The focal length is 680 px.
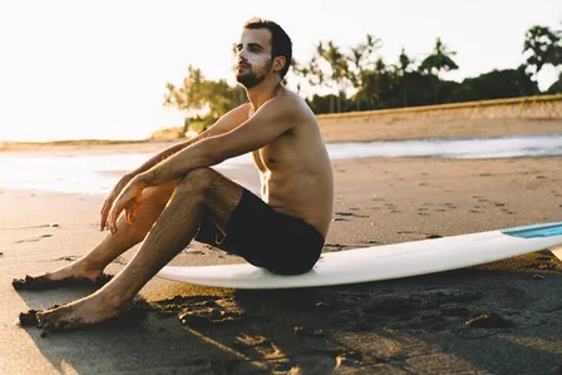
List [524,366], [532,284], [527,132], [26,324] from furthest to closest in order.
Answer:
[527,132] → [532,284] → [26,324] → [524,366]

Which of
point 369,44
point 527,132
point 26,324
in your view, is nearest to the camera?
point 26,324

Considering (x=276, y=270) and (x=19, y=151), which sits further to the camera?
(x=19, y=151)

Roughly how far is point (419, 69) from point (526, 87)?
839 cm

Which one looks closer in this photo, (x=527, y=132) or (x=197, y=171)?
(x=197, y=171)

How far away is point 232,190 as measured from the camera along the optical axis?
9.21 feet

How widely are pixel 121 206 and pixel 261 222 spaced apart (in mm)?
589

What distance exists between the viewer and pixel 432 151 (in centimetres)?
1555

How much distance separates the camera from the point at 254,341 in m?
2.50

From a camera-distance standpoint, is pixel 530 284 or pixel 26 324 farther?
pixel 530 284

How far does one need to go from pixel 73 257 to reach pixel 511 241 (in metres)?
2.56

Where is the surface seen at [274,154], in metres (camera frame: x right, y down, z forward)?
(-0.03, -0.14, 3.03)

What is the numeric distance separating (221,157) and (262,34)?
608 millimetres

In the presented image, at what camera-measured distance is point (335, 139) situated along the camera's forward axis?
2616 centimetres

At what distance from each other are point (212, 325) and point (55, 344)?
584 mm

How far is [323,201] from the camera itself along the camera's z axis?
9.99 feet

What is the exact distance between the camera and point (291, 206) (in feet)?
9.94

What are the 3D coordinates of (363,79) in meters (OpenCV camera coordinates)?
(6.79, -8.92, 56.19)

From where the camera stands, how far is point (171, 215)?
274 centimetres

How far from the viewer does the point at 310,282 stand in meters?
3.08

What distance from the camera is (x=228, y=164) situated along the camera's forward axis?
12290mm

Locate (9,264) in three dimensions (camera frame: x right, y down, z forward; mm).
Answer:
(-1573, 442, 4022)

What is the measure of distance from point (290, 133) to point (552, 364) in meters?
1.41
